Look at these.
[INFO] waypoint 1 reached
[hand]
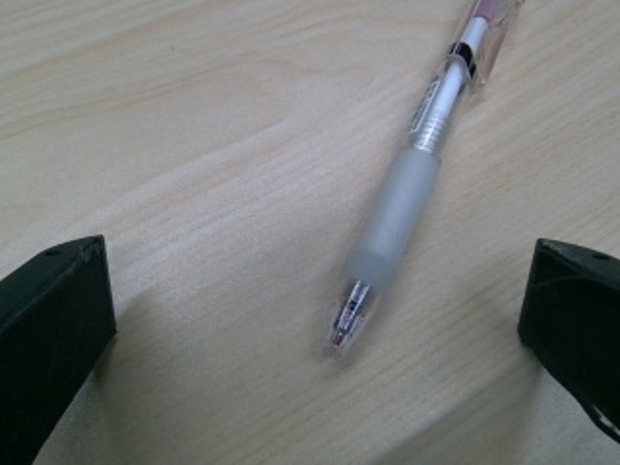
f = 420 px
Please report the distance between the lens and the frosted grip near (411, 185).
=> 10.5 cm.
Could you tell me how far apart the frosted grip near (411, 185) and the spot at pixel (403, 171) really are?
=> 0.4 cm.
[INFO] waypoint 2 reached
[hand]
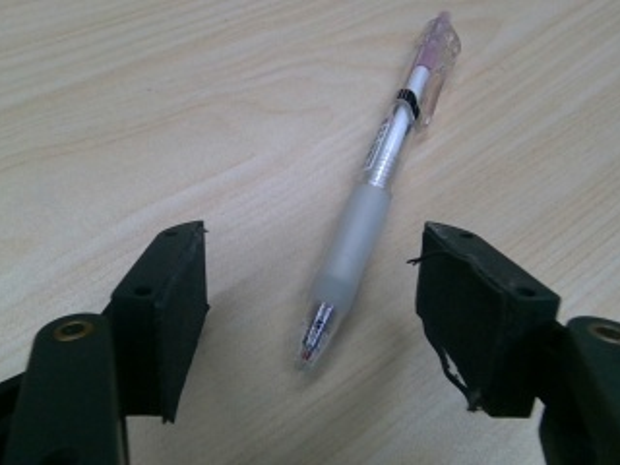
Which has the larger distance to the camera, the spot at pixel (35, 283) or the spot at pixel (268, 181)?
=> The spot at pixel (268, 181).
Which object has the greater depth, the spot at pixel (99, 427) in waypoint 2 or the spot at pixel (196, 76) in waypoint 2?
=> The spot at pixel (196, 76) in waypoint 2.
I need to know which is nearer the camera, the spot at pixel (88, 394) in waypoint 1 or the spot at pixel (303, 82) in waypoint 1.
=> The spot at pixel (88, 394) in waypoint 1.
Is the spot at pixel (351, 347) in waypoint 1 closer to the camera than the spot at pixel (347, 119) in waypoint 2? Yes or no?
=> Yes.
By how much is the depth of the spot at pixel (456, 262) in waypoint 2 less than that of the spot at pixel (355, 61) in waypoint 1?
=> 5.3 cm.
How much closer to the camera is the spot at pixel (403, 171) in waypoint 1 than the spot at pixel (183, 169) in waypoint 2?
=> 2.5 cm.
